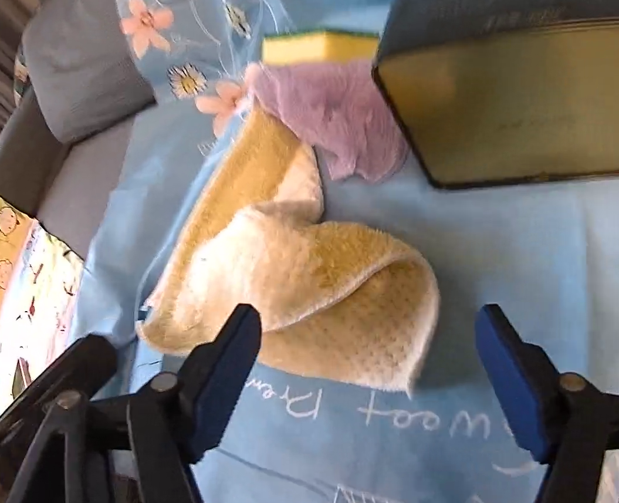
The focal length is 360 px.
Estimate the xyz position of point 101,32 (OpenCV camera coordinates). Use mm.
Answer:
(-342, -317, 413)

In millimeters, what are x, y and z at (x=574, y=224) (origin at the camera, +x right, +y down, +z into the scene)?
(117, -10, 129)

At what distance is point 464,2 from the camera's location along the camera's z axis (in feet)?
0.333

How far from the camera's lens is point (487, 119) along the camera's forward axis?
5.06 inches

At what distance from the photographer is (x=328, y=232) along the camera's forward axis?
15.2 centimetres

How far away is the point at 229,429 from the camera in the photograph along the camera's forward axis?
0.605ft

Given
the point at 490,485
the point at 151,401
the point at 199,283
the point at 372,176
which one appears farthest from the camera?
the point at 372,176

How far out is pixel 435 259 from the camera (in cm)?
16.3

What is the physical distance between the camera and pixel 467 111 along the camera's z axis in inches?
5.04

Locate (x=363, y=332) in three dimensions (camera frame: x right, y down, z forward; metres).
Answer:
(0.022, 0.035, 0.150)

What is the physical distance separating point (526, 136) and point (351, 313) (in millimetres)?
108

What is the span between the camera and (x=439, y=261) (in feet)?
0.528

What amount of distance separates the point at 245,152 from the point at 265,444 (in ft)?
0.541

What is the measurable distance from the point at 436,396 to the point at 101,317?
307 millimetres

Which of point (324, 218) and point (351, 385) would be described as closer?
point (351, 385)

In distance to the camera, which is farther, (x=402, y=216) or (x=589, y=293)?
(x=402, y=216)

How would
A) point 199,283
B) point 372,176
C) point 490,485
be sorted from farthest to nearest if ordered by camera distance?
point 372,176, point 199,283, point 490,485

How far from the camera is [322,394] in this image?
0.166 meters

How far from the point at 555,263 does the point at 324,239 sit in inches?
3.97

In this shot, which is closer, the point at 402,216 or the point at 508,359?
the point at 508,359

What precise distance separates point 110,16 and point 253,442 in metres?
0.555

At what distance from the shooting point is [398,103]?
13.6cm

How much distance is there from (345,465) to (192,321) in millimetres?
102
